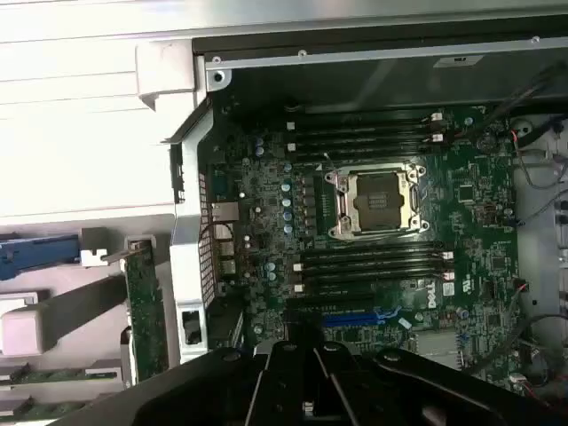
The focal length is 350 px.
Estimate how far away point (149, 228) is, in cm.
36.4
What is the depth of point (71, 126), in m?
0.366
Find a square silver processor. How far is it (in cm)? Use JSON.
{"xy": [377, 200], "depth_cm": 35.3}
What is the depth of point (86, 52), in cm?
36.4
